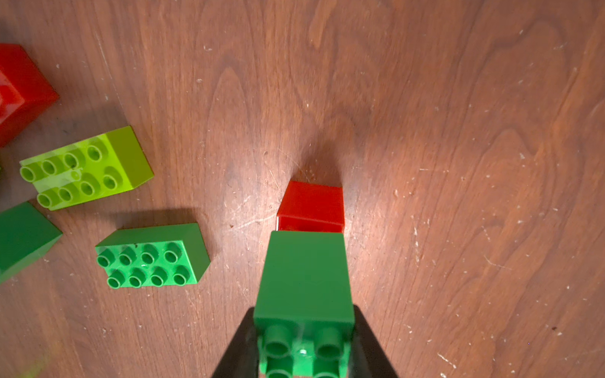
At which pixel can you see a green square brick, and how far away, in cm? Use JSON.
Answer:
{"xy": [305, 277], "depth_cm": 9.4}

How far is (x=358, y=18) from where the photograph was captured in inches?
4.59

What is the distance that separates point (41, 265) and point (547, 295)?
36.1cm

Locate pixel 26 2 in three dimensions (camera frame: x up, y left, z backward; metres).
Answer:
(0.091, 0.144, -0.130)

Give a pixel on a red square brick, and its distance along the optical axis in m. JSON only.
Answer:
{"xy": [311, 200], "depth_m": 0.133}

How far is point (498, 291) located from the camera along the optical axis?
16.6 cm

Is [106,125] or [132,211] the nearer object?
[106,125]

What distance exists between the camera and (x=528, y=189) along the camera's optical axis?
139mm

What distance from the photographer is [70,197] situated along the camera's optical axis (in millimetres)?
152

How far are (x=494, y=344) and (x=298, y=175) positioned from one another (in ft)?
0.587

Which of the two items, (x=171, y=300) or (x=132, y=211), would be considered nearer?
(x=132, y=211)

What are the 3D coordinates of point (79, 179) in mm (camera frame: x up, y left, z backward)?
(5, 128, -148)

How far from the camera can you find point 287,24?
4.76 inches

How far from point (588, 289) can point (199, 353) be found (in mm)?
279

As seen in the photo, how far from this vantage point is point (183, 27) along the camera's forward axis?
126 millimetres

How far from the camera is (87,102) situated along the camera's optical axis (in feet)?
0.485

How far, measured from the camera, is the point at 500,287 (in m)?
0.165

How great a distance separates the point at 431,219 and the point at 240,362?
0.126 metres

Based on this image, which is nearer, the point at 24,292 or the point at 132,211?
the point at 132,211
